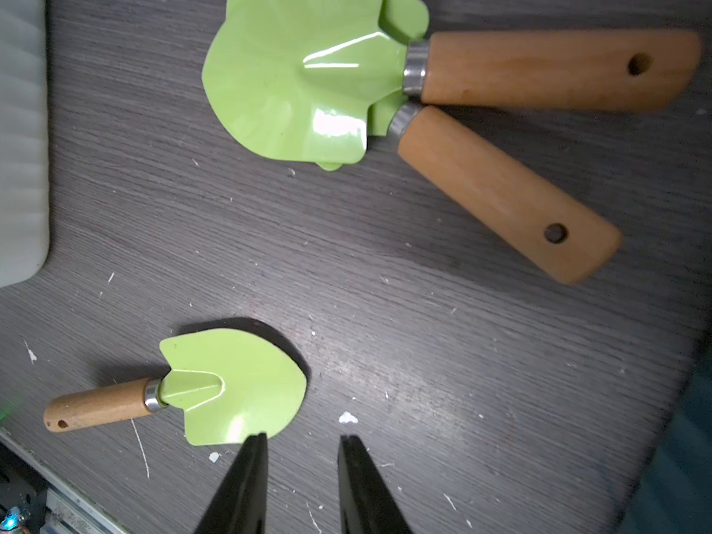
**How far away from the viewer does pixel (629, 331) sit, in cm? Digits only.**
14.9

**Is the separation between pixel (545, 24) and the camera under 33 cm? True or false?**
True.

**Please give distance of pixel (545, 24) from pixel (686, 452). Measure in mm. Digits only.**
155

